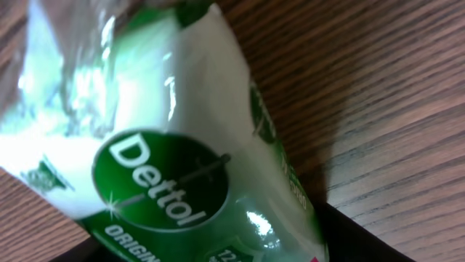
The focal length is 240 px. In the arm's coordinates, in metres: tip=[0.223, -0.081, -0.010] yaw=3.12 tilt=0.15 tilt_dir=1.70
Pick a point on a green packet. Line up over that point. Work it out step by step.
Green packet: pixel (176, 185)
Spot straight below the gripper: (229, 212)
Gap right in the image: about -0.012 m
Gap up in the image: about 0.043 m
Image right, in the arm's axes = (cos(yaw), sin(yaw)) = (cos(3.12), sin(3.12)) = (-1.000, 0.022)
Image up, in the arm's axes = (-sin(yaw), cos(yaw)) = (-0.022, -1.000)
Move = gap right * image right + gap up * image up = -0.012 * (-1.000, 0.022) + 0.043 * (-0.022, -1.000) = (0.011, -0.043) m
Goal = tip + move = (0.223, -0.081) + (0.011, -0.043) = (0.234, -0.124) m
Distance to move = sqrt(0.011^2 + (-0.043)^2) = 0.044 m
Already lined up (within 0.02 m)? 0.044 >= 0.02, so no
